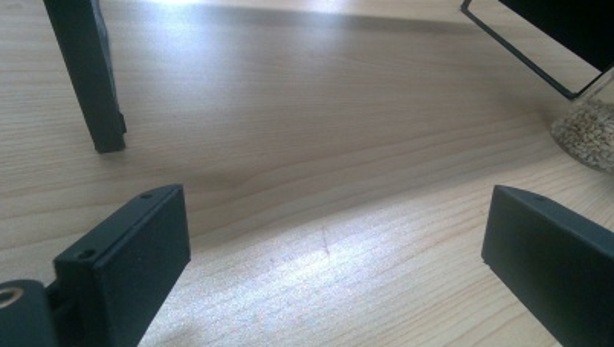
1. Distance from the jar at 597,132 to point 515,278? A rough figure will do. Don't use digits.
Twenty-two centimetres.
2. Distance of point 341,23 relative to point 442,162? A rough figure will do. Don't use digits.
Seventeen centimetres.
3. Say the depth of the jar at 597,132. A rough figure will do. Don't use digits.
Twenty-three centimetres.
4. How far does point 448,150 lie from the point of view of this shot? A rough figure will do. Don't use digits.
Twenty-two centimetres.
